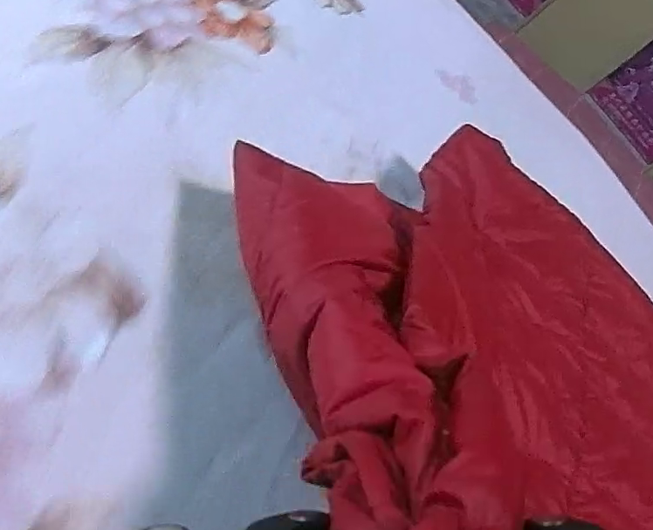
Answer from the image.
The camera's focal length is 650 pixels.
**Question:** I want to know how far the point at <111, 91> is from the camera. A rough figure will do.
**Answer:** 0.23 m from the camera.

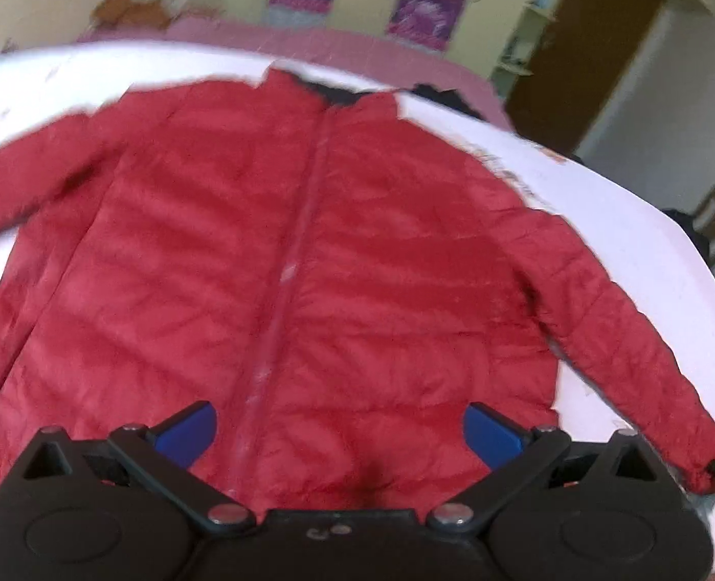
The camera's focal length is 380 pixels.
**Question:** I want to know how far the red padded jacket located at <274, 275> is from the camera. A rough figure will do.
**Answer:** 0.25 m from the camera.

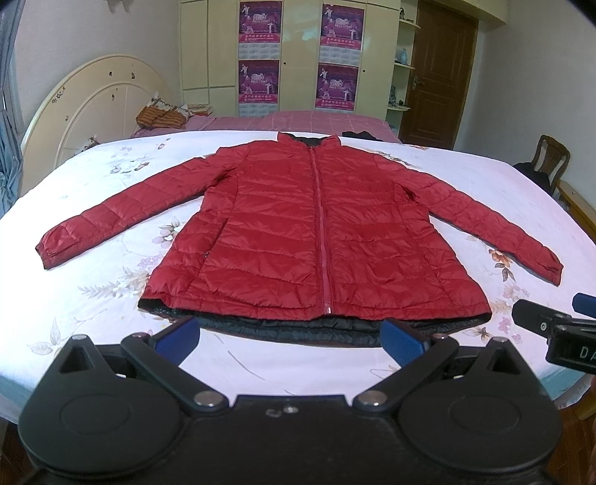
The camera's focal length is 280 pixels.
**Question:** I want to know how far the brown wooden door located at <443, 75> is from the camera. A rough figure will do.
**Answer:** 2.34 m from the camera.

